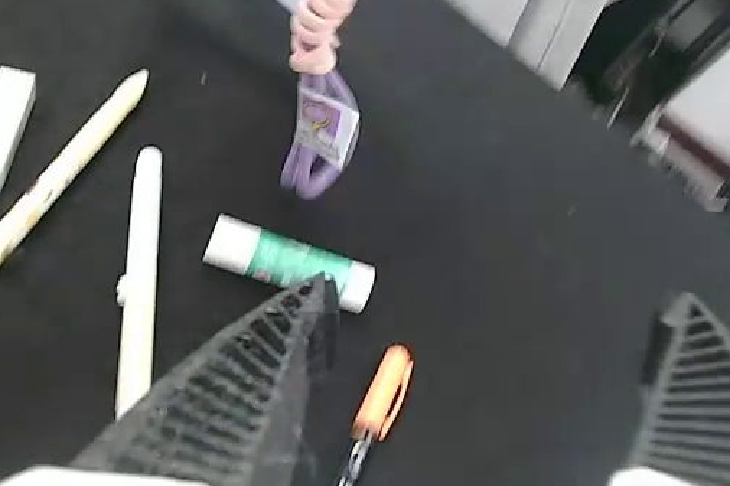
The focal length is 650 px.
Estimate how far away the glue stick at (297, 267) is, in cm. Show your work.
True span ≈ 7.9 cm
Edges: (211, 238), (369, 292)
Span in pixels = √((369 - 211)² + (292 - 238)²) = 167 px
Depth = focal length × true span / span in pixels = 650 × 7.9 / 167 = 30.7 cm
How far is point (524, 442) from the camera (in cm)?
31.8
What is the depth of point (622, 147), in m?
0.479
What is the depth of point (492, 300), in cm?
35.7
